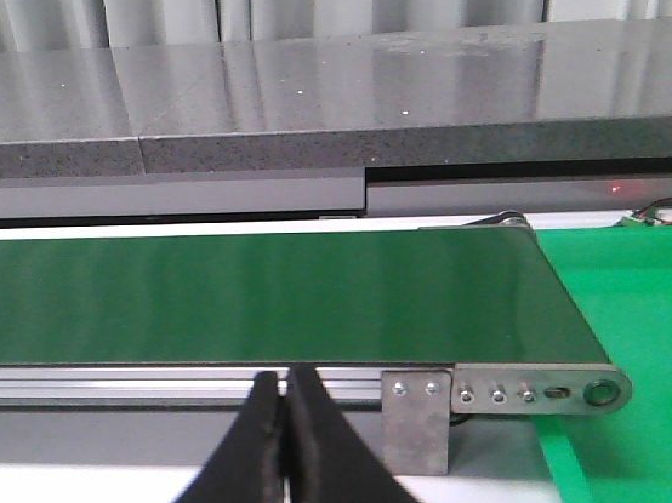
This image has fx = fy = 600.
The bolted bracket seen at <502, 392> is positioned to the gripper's right.
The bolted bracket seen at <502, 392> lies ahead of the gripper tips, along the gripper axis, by 148 millimetres.
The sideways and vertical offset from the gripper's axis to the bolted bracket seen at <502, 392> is 102 millimetres to the right and 93 millimetres down.
